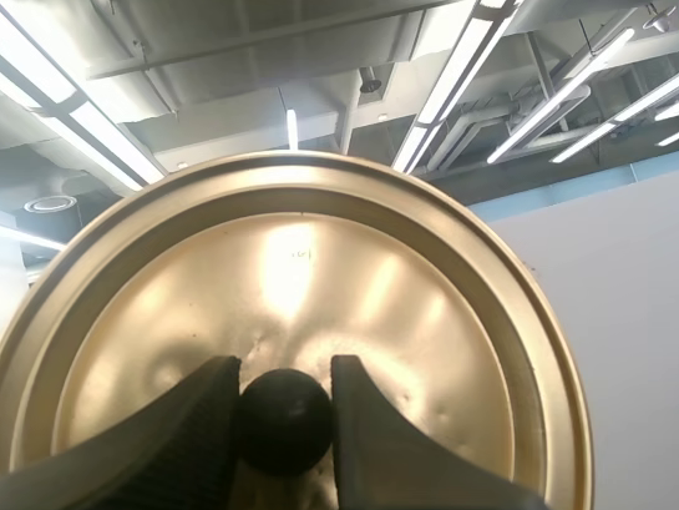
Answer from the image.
Query: Depth estimate for the point at (162, 100), please. I need it in cm.
Result: 243 cm
Query: Order the point at (24, 193) and the point at (457, 149) by distance to the camera: which is closest?
Result: The point at (24, 193)
Query: How much distance lies between the point at (24, 193) and the point at (25, 50), point to point, in cm?
Result: 205 cm
